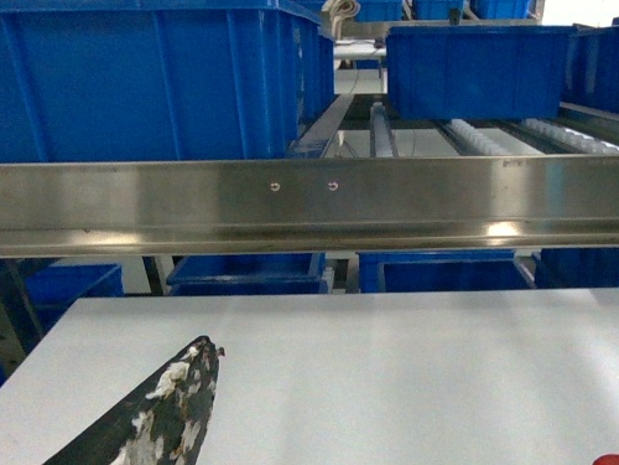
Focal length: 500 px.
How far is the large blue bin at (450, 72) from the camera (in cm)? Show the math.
Real span ≈ 31.9 cm
Edges: (389, 72), (562, 72)
Span in the image = 562 - 389 = 173 px
Depth = focal length · real span / span in the image = 500 · 31.9 / 173 = 92.2 cm
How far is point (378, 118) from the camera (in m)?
0.971
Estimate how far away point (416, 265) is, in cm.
117.5
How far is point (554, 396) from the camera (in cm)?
44.5
